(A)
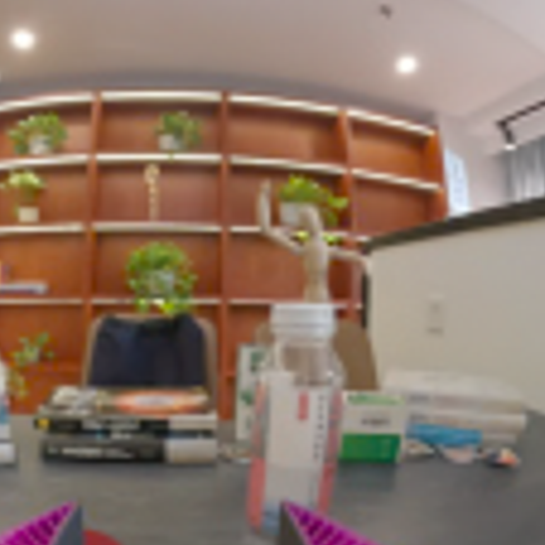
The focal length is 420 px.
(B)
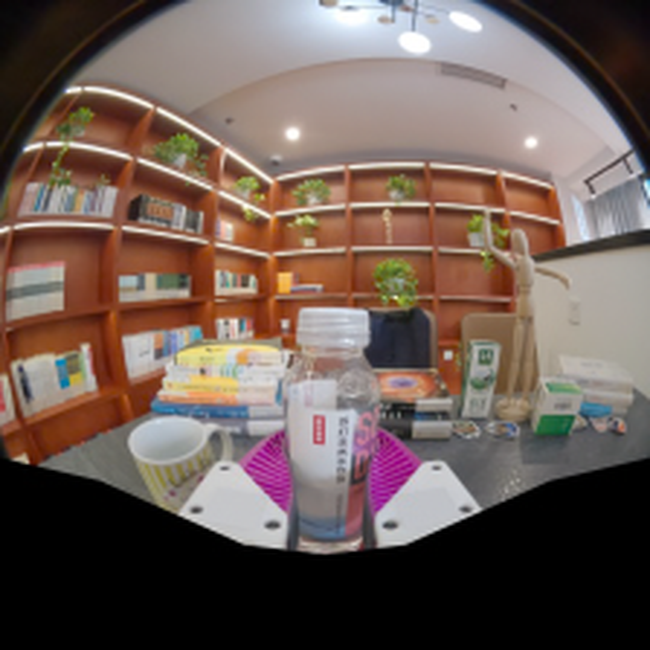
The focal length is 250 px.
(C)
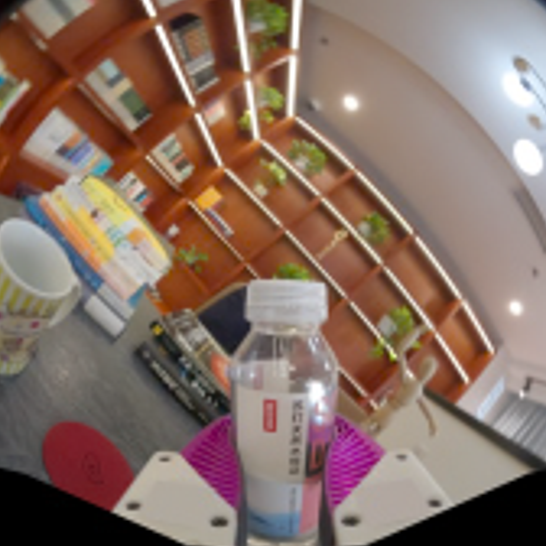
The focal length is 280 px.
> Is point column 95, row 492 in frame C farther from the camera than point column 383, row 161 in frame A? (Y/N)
N.
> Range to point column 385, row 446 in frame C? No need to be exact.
3 feet.
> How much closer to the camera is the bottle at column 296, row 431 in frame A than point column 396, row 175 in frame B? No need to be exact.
6 feet.
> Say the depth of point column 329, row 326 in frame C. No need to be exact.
8 feet.
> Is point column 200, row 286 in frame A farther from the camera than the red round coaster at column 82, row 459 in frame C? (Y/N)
Y.
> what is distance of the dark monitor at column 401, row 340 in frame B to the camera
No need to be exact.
3 feet.
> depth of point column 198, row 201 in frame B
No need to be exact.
5 feet.
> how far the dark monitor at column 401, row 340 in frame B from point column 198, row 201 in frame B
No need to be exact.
6 feet.
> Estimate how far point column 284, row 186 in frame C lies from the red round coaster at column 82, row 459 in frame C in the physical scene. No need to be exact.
9 feet.
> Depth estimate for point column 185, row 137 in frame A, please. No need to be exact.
8 feet.
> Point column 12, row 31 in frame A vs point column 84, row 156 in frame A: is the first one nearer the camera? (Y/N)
Y.
